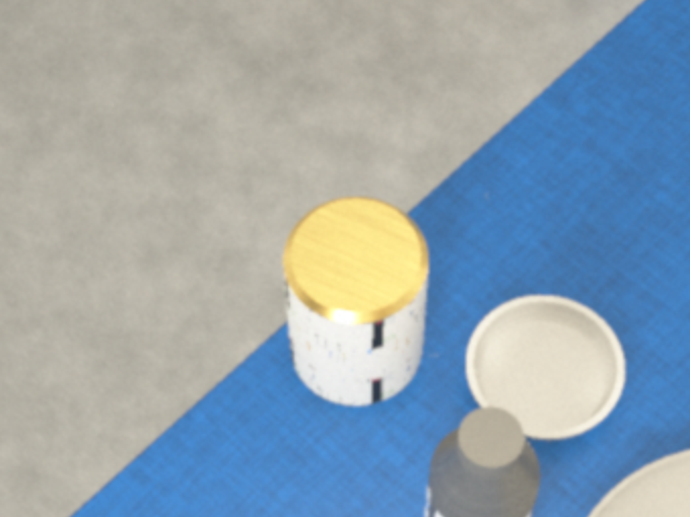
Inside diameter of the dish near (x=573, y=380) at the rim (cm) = 7.9 cm
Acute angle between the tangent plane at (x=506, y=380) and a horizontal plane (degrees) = 0 degrees
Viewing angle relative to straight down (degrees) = 29 degrees
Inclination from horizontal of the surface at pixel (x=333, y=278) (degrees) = 0 degrees
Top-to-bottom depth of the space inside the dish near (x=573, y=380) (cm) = 1.4 cm
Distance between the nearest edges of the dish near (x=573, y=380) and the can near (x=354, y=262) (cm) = 2.5 cm
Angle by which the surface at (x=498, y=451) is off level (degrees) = 0 degrees
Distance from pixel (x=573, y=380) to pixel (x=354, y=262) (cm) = 16.2 cm
